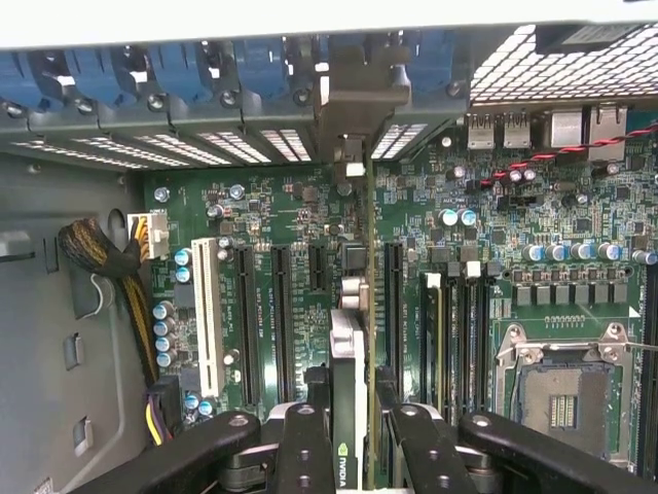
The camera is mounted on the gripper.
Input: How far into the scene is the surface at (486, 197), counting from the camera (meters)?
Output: 0.219 m
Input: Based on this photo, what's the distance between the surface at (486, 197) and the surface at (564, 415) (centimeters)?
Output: 13.3 cm
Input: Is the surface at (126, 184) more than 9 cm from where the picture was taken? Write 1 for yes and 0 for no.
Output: 1
